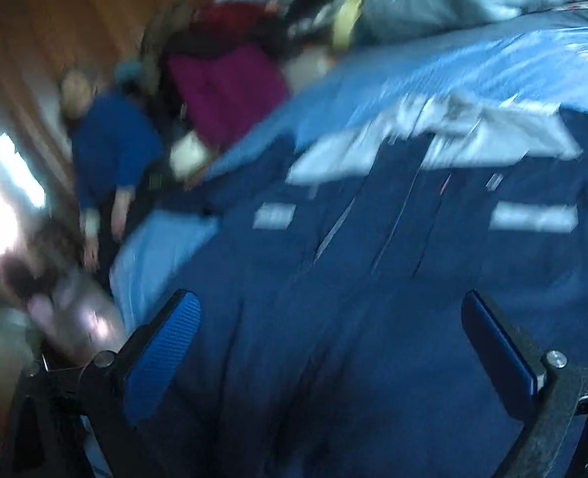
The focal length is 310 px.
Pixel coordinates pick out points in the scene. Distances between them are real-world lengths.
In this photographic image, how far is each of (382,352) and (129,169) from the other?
1074mm

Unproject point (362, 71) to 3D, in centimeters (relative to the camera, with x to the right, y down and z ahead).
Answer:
(21.8, -55.4, 88.5)

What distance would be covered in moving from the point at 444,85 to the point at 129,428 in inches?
25.16

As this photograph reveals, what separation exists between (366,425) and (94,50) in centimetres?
200.8

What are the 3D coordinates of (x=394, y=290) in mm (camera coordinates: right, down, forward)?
(74, 39, 217)

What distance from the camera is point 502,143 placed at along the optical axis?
0.27 metres

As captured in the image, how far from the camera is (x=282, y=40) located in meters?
1.34

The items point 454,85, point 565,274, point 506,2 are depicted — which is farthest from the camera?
point 506,2

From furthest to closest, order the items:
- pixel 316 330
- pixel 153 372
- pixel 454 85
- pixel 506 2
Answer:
pixel 506 2 > pixel 454 85 > pixel 316 330 > pixel 153 372

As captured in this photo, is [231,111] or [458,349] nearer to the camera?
[458,349]

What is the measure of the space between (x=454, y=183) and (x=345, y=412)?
233 mm

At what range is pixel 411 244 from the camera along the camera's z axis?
0.802 feet

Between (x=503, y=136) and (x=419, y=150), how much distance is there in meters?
0.11

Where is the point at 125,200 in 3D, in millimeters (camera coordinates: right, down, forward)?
(-590, -124, 946)

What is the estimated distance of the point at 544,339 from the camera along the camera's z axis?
12.7 centimetres

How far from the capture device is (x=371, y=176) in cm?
36.2

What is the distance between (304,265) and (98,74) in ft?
5.81

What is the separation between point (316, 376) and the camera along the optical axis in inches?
7.66

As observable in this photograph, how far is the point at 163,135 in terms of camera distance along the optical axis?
3.833 feet

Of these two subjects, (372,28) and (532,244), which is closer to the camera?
(532,244)

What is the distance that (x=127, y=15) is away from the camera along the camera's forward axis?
4.252 ft

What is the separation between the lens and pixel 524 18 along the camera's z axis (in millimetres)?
638

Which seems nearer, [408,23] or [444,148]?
[444,148]
